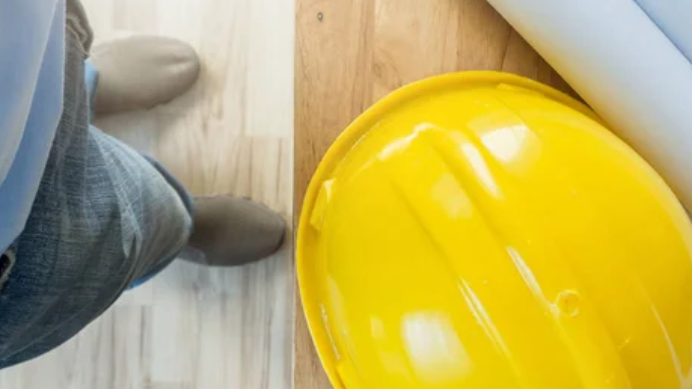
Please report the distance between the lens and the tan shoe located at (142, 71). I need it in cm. about 136.0 cm
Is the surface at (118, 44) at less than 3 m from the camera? yes
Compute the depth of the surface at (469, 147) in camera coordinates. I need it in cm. about 77.2 cm
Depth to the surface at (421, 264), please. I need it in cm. about 75.8 cm
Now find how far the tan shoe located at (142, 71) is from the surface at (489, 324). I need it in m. about 0.830 m
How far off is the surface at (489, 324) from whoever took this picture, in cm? about 74.1 cm
